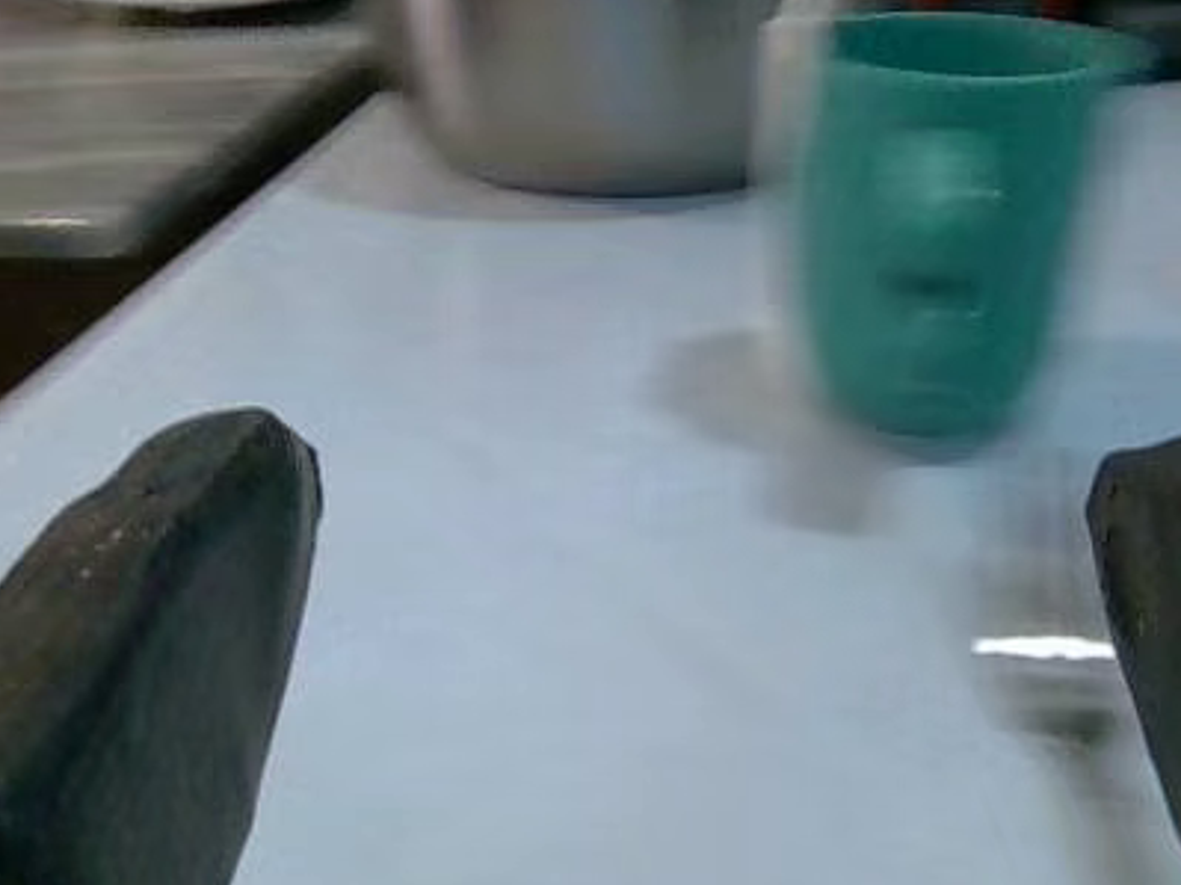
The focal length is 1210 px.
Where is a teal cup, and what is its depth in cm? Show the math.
Location: (939, 220)
Edges: (795, 163), (1069, 259)
Size in the image = √((1069 - 795)² + (259 - 163)²) = 290 px
Physical size ≈ 6.1 cm
Distance = focal length · physical size / size in the image = 1210 · 6.1 / 290 = 25.5 cm
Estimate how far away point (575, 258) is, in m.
0.412
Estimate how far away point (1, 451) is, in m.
0.308
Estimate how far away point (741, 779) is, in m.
0.198
